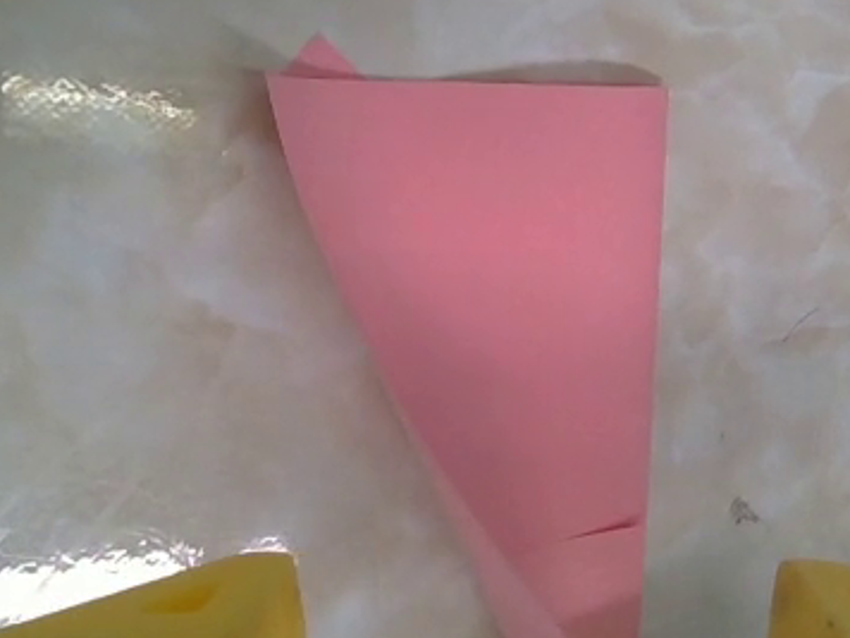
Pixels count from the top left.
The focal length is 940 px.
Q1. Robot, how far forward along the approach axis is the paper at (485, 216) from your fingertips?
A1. Along the gripper's pointing direction, the paper at (485, 216) lies ahead of the fingertips by 94 millimetres.

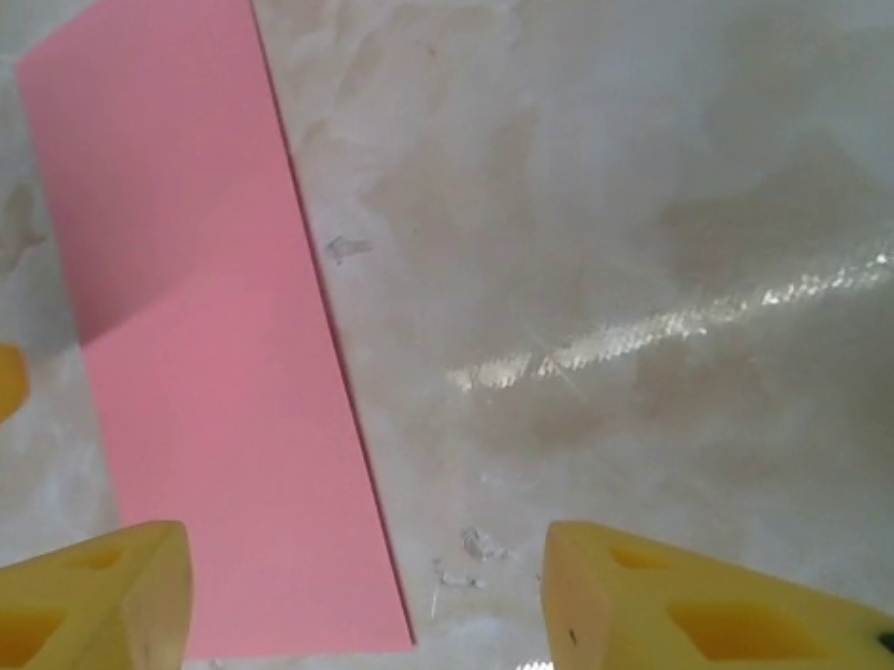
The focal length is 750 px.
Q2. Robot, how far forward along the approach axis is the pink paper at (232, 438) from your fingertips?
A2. Along the gripper's pointing direction, the pink paper at (232, 438) lies ahead of the fingertips by 94 millimetres.

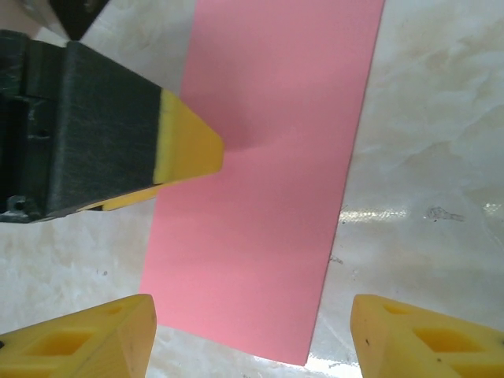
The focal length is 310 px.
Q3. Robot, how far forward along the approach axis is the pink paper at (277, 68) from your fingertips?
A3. Along the gripper's pointing direction, the pink paper at (277, 68) lies ahead of the fingertips by 119 millimetres.

